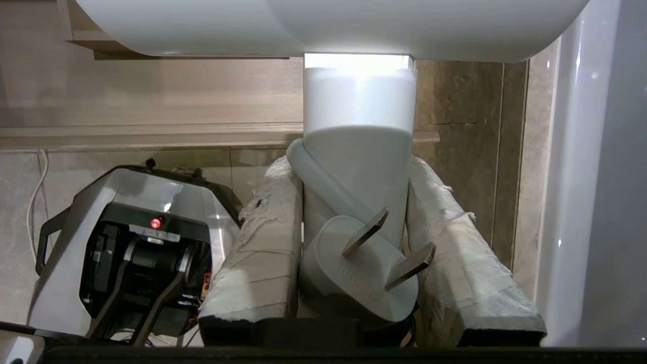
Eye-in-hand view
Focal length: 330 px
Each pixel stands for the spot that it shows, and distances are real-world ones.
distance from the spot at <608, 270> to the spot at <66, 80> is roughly 1102 millimeters
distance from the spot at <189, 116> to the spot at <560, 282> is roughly 787 millimeters
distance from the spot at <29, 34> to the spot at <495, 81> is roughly 952 millimeters
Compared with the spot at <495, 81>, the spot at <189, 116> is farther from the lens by 212 millimeters.
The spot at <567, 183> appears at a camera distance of 472 millimeters.
